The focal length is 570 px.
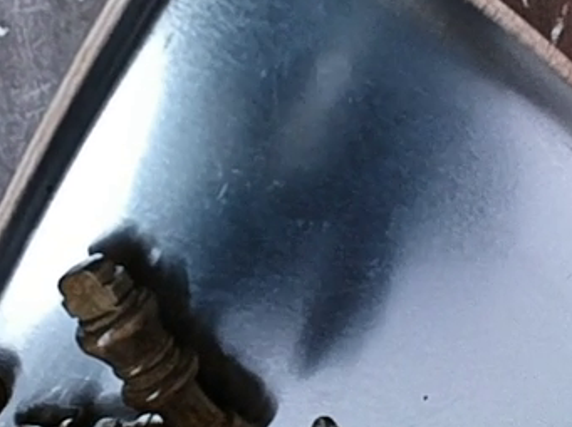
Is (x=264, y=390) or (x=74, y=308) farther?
(x=264, y=390)

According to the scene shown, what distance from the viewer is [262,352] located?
0.109 meters

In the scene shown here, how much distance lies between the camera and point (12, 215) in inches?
3.29

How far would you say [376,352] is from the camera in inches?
4.36

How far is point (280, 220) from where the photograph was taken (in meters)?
0.100

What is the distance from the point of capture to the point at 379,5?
0.087 metres

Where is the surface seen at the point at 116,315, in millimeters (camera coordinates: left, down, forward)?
(28, 17, 91)

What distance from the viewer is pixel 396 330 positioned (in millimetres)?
109

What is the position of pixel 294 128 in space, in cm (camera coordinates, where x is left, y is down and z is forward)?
(-0.1, -1.4, 9.4)

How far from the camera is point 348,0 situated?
0.284 ft

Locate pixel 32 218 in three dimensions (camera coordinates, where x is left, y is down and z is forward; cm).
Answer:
(4.5, 0.2, 9.6)

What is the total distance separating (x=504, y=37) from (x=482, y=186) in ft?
0.087

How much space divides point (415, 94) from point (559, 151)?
0.103 ft

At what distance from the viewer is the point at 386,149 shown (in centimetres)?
9.6

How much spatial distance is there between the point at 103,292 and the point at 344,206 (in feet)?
0.142

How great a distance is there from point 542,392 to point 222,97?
9.6 cm

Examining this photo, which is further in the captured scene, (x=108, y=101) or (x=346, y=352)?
(x=346, y=352)

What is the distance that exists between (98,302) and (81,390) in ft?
0.110

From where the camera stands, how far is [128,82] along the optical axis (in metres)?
0.089

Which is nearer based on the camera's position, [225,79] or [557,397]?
[225,79]
